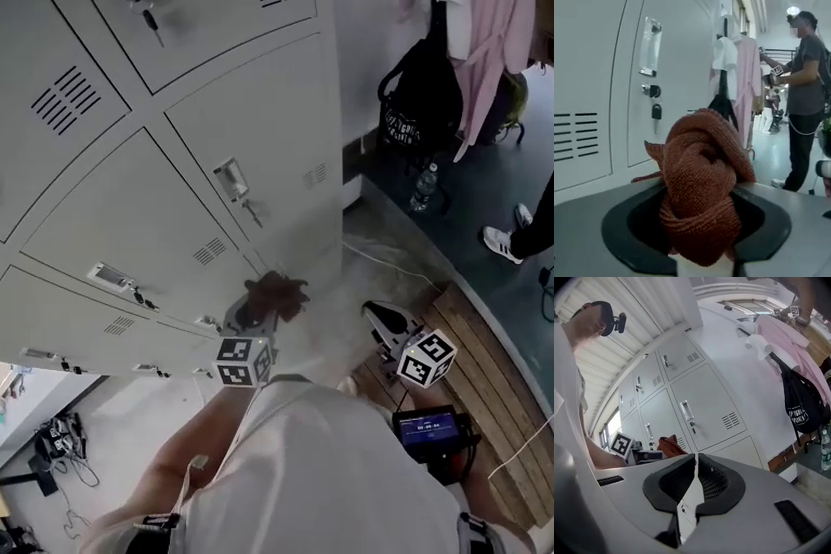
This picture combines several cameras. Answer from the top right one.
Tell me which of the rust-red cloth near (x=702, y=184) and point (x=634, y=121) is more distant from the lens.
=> Point (x=634, y=121).
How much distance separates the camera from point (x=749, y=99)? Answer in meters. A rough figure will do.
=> Approximately 0.94 meters.
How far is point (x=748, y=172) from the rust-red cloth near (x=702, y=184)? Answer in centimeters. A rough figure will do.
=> Approximately 4 centimeters.
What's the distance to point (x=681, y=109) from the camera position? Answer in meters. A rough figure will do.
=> Approximately 0.32 meters.
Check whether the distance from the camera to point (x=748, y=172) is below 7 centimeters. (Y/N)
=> N.
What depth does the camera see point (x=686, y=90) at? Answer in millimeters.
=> Approximately 314 millimeters.
